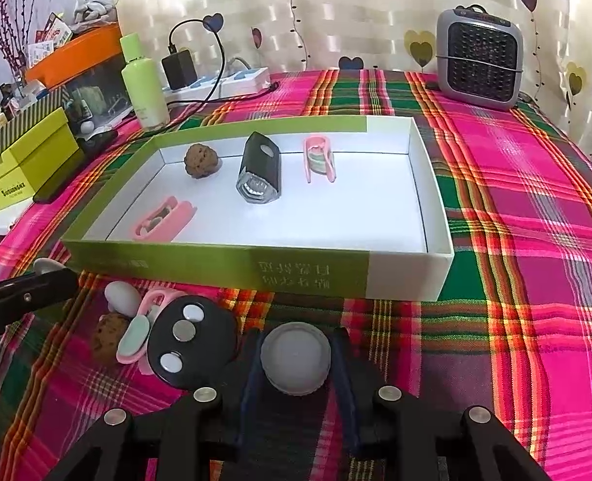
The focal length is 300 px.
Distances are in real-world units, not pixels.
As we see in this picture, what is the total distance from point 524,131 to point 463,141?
0.396ft

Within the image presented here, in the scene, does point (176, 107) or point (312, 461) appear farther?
point (176, 107)

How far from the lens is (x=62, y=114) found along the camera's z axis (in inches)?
15.15

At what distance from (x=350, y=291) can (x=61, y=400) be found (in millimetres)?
182

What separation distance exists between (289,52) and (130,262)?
50.4cm

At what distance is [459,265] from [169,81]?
525mm

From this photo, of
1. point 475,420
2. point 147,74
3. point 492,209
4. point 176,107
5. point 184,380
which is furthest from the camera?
point 176,107

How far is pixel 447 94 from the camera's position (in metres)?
0.34

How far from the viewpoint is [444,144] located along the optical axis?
246mm

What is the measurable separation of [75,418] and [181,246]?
120 millimetres

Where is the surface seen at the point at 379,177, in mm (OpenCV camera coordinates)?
(62, -48, 216)

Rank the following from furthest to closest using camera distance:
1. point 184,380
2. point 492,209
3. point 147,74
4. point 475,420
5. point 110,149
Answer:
1. point 110,149
2. point 147,74
3. point 492,209
4. point 184,380
5. point 475,420

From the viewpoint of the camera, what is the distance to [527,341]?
11.1 centimetres

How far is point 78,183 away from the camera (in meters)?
0.31

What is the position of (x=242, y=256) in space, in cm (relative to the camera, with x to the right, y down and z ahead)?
(-2.5, 0.7, 14.0)

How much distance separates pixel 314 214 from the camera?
0.20 meters

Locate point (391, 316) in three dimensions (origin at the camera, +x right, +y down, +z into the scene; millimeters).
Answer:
(47, 36, 137)

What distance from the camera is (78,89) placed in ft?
1.47

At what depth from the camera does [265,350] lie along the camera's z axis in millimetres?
113

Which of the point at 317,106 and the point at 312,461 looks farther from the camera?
the point at 317,106

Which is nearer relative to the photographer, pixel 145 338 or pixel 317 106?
pixel 145 338

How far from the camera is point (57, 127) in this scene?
14.86 inches

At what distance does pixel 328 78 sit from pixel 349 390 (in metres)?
0.47
